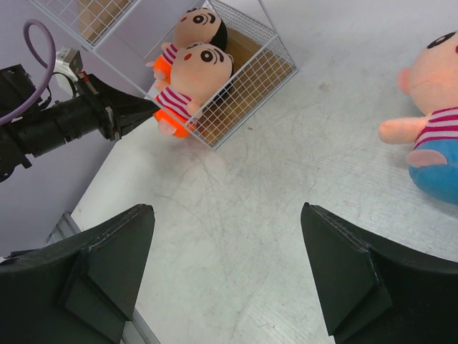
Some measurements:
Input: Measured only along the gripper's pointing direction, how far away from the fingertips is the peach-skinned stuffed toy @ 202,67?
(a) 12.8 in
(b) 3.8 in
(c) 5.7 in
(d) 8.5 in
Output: (a)
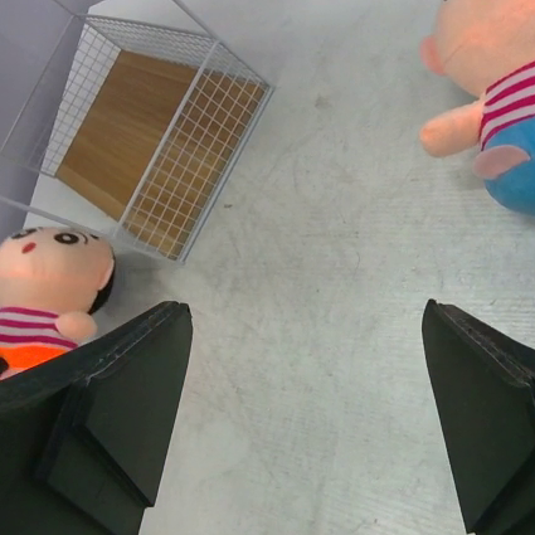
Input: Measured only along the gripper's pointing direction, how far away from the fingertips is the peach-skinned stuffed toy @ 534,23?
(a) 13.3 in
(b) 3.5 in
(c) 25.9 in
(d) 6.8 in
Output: (d)
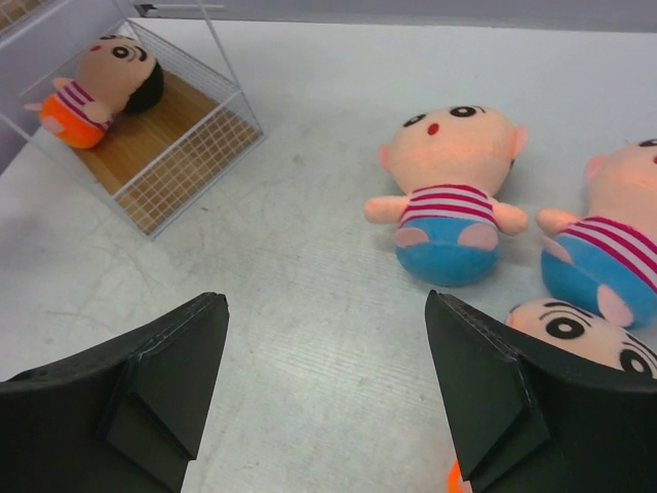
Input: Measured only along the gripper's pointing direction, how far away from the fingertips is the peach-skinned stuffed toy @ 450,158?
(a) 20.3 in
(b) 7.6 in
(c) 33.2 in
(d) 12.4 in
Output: (b)
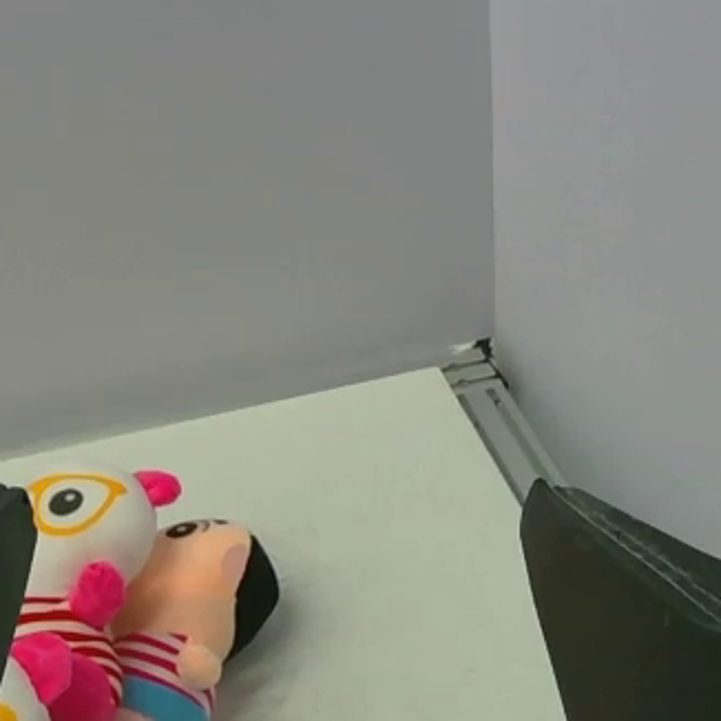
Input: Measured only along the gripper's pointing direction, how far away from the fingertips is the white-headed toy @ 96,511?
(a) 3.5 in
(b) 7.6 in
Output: (b)
